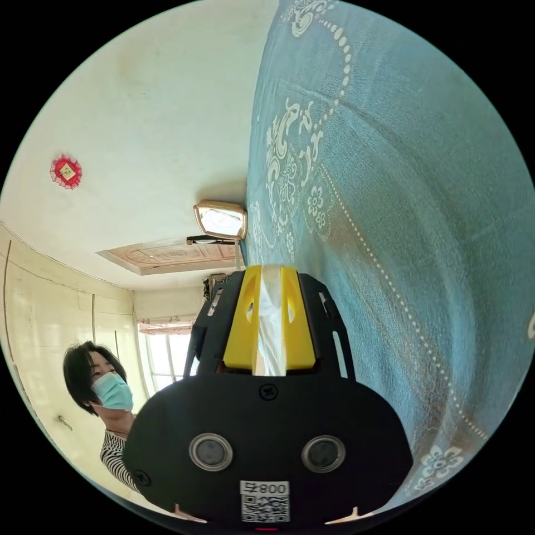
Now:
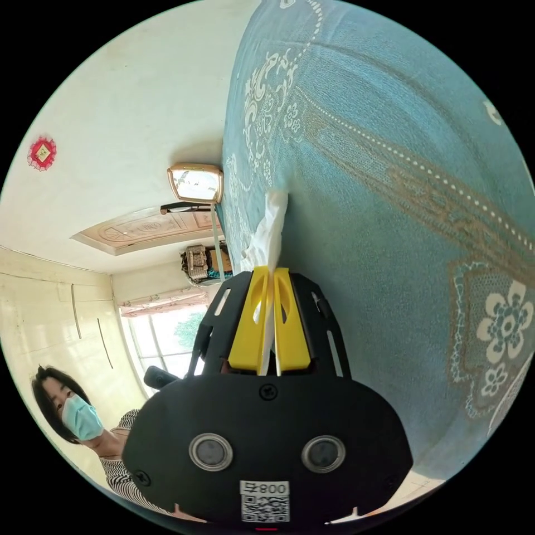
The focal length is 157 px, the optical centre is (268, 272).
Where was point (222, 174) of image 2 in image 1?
[246, 213]
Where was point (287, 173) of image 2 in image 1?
[309, 263]
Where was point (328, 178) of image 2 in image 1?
[348, 300]
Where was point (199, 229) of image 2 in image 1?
[222, 259]
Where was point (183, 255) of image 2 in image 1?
[206, 282]
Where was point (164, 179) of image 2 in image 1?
[190, 214]
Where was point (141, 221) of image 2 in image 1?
[167, 248]
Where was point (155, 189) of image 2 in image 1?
[182, 222]
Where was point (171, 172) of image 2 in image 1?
[198, 209]
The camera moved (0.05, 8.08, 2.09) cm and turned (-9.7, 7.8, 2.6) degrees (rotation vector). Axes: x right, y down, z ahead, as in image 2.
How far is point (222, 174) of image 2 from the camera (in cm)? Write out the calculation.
Match in image 1: (246, 213)
Lens distortion: too large to triangulate
Estimated depth ≈ 79.5 cm
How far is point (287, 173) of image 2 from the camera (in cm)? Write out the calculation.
Match in image 1: (309, 263)
Lens distortion: too large to triangulate
Estimated depth ≈ 17.9 cm
